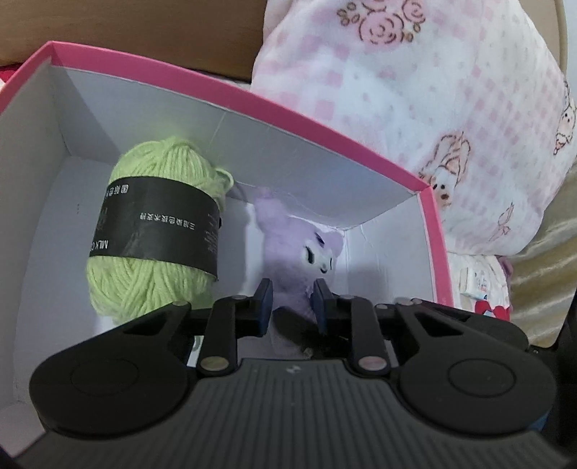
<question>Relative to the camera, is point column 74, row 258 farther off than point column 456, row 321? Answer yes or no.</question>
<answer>yes</answer>
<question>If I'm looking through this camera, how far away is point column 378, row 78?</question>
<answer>About 19.0 centimetres from the camera.</answer>
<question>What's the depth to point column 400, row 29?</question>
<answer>16.1 centimetres, roughly.</answer>
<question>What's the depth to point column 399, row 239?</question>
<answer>Around 21.3 centimetres.</answer>
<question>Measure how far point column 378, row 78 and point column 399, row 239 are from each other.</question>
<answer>Roughly 13.5 centimetres in a straight line.</answer>
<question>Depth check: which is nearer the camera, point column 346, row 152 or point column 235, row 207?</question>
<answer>It's point column 346, row 152.</answer>
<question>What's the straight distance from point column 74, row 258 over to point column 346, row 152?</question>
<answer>Roughly 20.1 centimetres.</answer>
